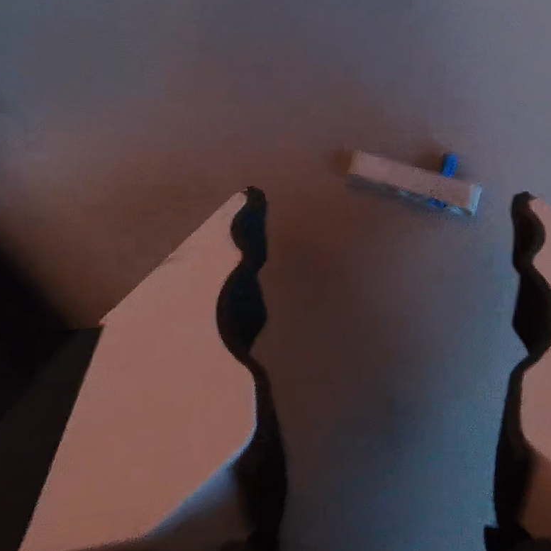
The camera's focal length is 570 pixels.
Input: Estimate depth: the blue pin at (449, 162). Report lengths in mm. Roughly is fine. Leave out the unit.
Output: 161
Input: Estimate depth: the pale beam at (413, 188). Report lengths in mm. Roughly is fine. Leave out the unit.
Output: 160
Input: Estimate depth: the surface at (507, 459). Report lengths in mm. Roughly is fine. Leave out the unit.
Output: 70
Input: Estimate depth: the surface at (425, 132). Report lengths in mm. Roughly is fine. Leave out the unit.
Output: 168
